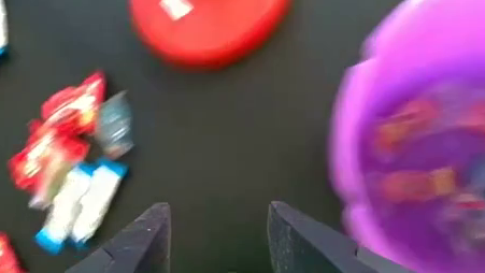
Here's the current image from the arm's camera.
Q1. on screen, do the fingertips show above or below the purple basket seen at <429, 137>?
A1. below

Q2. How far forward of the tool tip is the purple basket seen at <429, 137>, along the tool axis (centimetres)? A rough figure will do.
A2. 15

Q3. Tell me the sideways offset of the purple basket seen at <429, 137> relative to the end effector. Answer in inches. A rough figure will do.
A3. right: 7

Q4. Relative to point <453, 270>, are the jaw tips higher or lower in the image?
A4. higher

